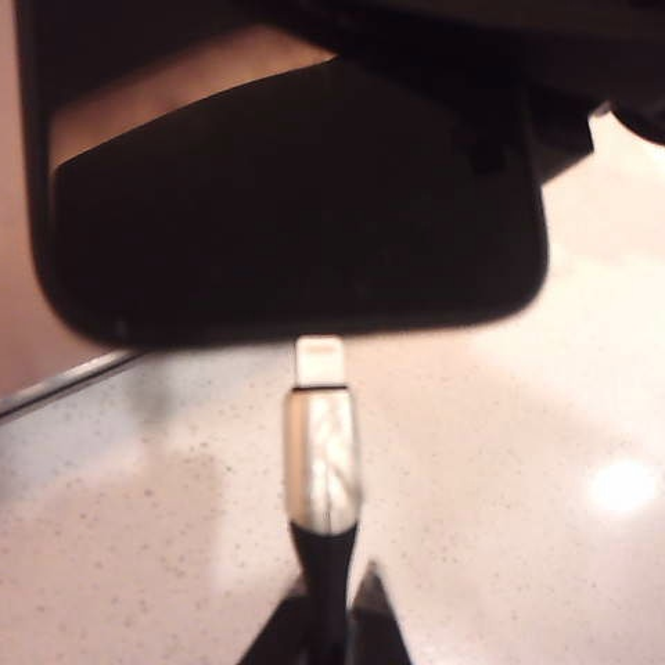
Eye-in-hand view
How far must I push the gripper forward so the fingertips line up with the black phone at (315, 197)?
Around 2.6 centimeters to go.
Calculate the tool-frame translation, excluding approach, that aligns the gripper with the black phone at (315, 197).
It's 0.3 centimeters to the left and 5.2 centimeters up in the gripper's frame.
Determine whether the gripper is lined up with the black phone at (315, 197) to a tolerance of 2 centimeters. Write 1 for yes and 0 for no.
0
